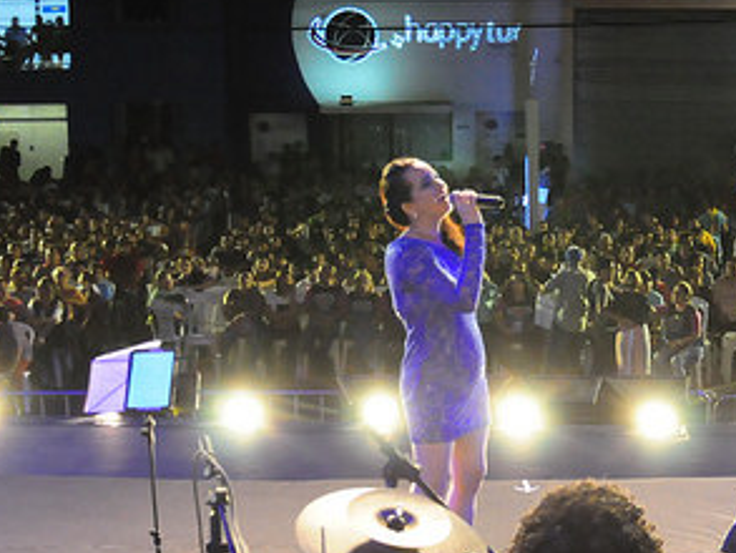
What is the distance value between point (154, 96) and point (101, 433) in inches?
718

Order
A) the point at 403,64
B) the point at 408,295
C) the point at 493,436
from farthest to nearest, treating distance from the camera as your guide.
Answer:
1. the point at 403,64
2. the point at 493,436
3. the point at 408,295

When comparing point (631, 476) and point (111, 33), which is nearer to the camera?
point (631, 476)

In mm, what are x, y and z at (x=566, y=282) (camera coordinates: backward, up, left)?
(-9468, -48, -1533)

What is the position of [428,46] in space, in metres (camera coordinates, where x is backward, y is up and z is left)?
(-23.53, 4.37, -1.16)

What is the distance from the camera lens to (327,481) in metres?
6.04

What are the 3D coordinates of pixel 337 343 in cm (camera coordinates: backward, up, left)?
(-961, -51, 23)

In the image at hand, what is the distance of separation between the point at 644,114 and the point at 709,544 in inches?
772

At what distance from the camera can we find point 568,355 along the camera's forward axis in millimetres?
9119

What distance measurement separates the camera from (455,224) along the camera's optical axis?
4.99 meters

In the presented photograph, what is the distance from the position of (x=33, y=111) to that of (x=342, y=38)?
6382 mm

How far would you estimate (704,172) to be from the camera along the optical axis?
24.1m

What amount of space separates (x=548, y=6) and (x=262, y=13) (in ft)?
18.7

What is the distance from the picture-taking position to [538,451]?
261 inches

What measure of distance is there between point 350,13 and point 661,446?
1870 centimetres

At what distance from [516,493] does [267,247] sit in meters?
6.56

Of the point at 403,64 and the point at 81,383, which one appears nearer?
the point at 81,383

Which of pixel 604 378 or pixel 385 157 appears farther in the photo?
pixel 385 157

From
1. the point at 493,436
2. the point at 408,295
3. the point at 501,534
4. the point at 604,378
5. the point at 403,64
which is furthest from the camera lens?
the point at 403,64

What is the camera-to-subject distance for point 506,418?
7511mm

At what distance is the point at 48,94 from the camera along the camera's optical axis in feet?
81.8

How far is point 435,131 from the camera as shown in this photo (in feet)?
79.2

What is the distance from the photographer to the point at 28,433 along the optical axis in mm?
7179
